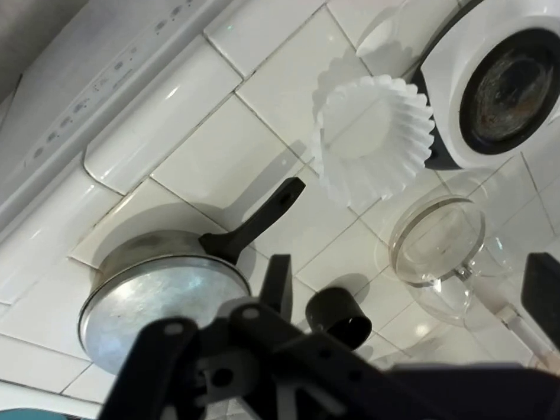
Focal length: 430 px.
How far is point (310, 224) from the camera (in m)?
0.511
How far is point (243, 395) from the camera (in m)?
0.115
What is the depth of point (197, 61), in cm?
36.6
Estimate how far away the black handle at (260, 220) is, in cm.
41.0
